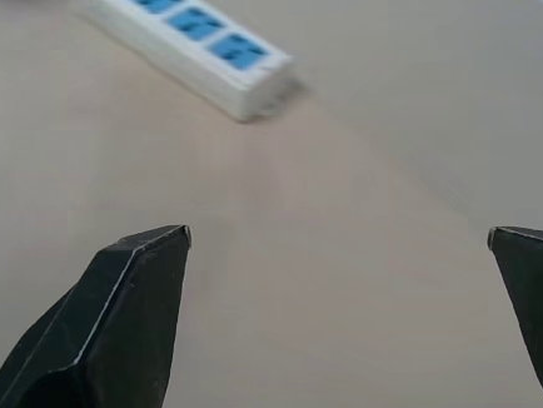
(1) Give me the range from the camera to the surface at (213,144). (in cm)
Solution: Approximately 34.3 centimetres.
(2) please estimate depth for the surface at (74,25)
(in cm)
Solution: Depth: 38.9 centimetres.
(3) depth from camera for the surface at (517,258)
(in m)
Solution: Somewhere near 0.091 metres.
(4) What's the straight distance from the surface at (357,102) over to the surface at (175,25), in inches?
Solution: Roughly 6.0 inches in a straight line.
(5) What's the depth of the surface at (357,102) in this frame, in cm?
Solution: Around 40.1 centimetres.
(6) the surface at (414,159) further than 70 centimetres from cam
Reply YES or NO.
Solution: NO
